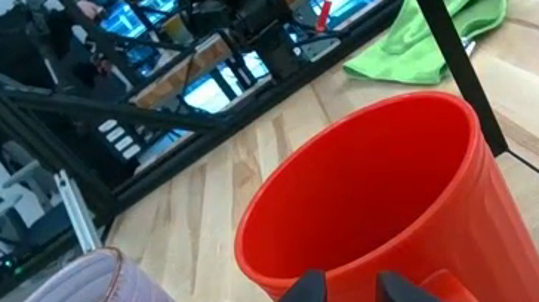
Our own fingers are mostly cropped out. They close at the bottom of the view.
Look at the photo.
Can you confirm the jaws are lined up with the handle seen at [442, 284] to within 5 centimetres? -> Yes.
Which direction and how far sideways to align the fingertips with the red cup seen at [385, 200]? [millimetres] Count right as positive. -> +18
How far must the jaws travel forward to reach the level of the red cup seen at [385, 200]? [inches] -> 3.5
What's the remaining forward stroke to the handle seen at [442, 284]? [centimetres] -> 1.3
